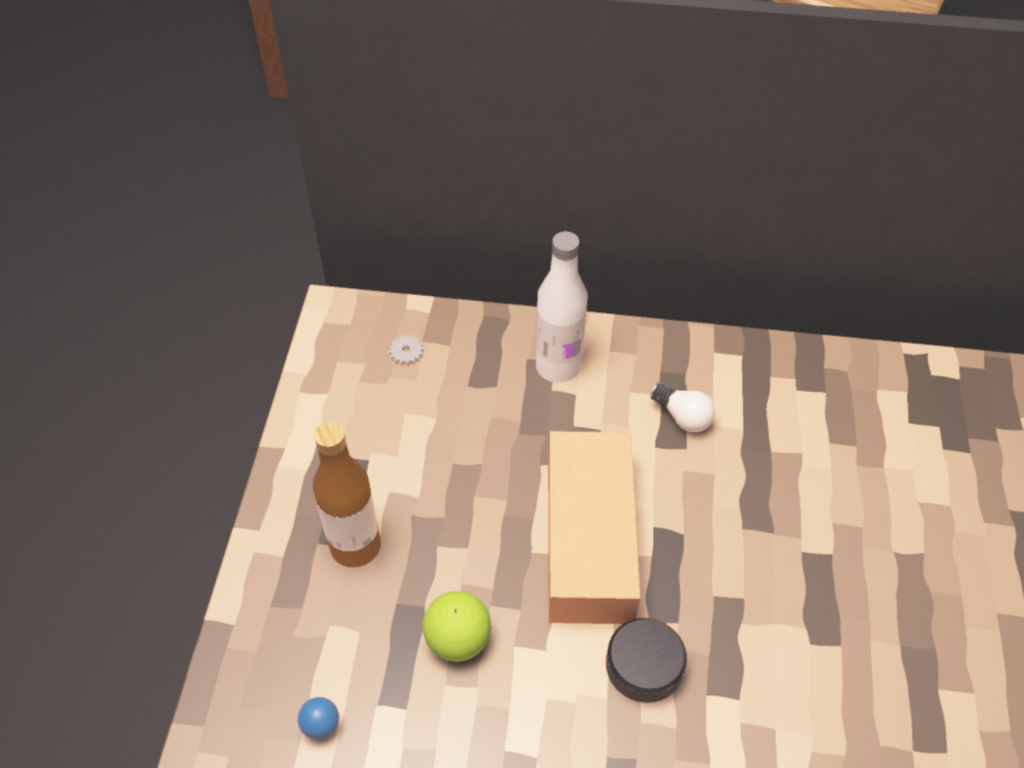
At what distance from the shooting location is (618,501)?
1.238m

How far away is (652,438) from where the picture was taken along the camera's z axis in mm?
1370

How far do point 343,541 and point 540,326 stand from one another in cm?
36.0

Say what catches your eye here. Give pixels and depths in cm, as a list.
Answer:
- gear [406, 345]: 144.6 cm
- bottle [344, 500]: 114.8 cm

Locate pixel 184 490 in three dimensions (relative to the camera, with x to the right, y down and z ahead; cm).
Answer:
(-63.0, 20.5, 210.8)

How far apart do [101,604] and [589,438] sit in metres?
1.119

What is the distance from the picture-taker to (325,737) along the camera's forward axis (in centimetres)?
112.7

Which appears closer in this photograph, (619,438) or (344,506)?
(344,506)

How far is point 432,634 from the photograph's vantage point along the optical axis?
3.791 feet

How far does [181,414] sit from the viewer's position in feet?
7.265

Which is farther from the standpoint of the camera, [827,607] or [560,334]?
[560,334]

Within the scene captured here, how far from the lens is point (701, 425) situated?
52.94 inches

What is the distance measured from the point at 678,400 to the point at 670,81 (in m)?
0.381

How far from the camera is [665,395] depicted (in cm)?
136.6

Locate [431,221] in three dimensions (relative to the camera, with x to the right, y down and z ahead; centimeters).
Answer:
(-11.1, -22.5, 151.6)

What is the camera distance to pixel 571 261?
126.3cm

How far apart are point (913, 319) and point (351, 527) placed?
862 mm

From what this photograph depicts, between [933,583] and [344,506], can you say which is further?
[933,583]
